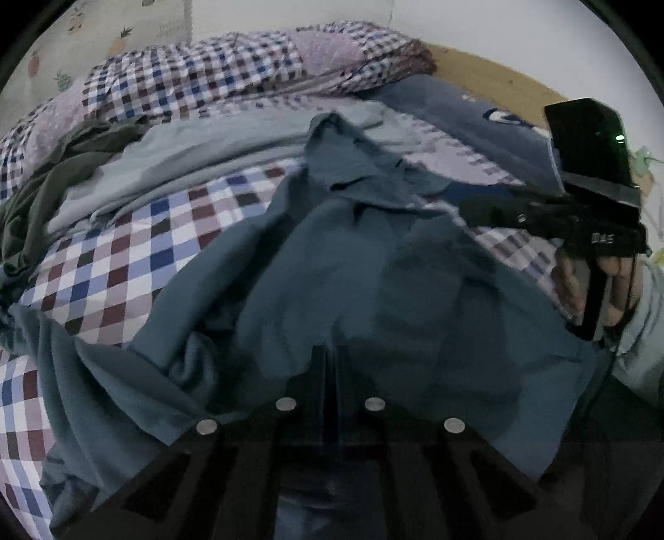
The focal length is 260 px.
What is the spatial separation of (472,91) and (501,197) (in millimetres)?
1095

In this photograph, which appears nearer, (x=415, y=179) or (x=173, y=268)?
(x=173, y=268)

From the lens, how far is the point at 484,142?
55.0cm

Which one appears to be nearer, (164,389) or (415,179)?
(164,389)

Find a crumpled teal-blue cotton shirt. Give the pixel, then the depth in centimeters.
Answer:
(374, 266), 18.0 centimeters

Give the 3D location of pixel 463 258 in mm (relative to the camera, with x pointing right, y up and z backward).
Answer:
(117, 24, -196)

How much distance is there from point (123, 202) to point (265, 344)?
26.0cm

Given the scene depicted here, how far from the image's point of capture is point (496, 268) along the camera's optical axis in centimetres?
19.6

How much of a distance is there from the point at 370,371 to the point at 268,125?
44.9cm

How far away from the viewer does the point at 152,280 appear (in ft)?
0.57

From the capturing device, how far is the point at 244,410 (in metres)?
0.11

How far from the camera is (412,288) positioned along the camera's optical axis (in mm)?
167

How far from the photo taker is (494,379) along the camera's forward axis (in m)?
0.14

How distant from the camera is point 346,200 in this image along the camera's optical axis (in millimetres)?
229

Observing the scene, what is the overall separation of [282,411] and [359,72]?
0.99 metres

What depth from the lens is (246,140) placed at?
1.009 feet

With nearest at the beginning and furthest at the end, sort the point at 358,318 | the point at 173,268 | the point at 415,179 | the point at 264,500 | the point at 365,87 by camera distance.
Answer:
the point at 264,500
the point at 358,318
the point at 173,268
the point at 415,179
the point at 365,87

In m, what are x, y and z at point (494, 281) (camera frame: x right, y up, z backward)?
(0.147, 0.004, -0.190)
